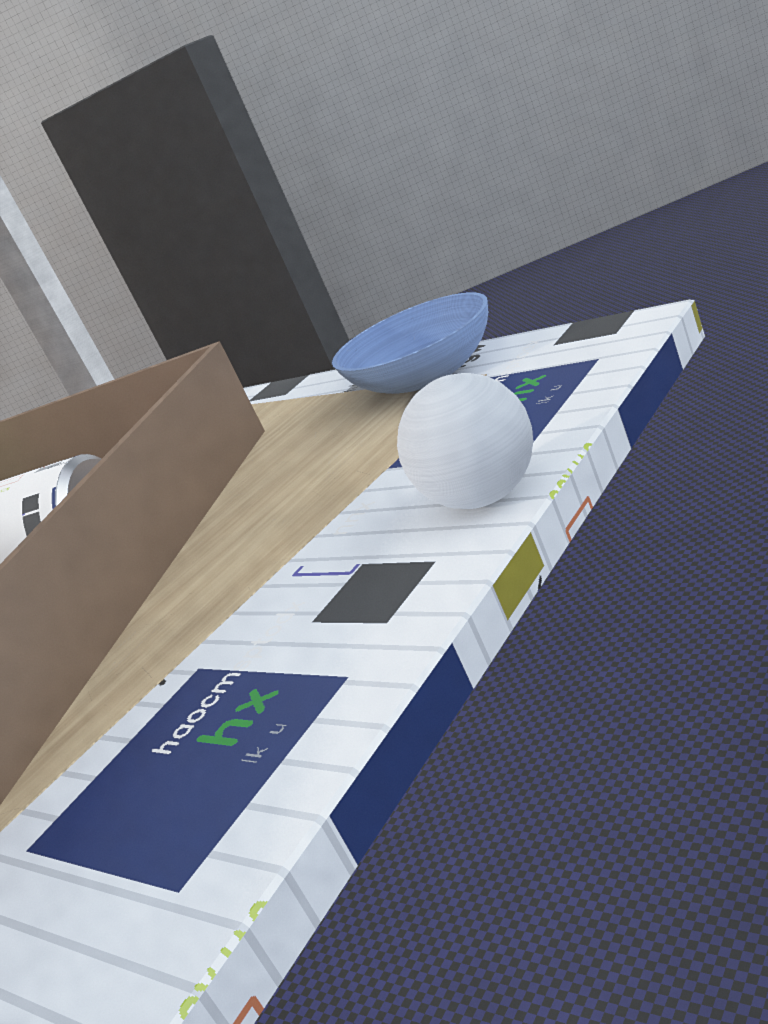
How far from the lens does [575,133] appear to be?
125.70 inches

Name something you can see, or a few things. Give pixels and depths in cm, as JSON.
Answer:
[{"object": "ball", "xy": [465, 441], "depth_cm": 46.8}]

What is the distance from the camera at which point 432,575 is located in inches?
18.46

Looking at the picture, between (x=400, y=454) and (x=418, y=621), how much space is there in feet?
0.308

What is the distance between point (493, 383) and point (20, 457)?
0.477 metres

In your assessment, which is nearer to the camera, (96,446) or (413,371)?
(413,371)

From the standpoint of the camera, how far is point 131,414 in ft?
2.535

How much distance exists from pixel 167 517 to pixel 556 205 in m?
2.926

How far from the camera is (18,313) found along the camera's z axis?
11.006 ft

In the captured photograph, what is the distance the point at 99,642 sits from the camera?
1.744ft

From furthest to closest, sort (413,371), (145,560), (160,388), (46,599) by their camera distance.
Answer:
1. (160,388)
2. (413,371)
3. (145,560)
4. (46,599)

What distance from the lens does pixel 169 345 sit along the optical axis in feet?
9.782

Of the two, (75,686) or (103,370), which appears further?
(103,370)

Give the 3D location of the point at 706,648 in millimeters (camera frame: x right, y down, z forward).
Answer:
(422, 179, 1330)

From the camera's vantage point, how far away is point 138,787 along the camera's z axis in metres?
0.415

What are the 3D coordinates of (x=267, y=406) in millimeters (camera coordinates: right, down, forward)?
(-93, -85, 816)

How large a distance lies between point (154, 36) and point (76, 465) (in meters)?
2.844

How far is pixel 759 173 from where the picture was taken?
10.397 feet
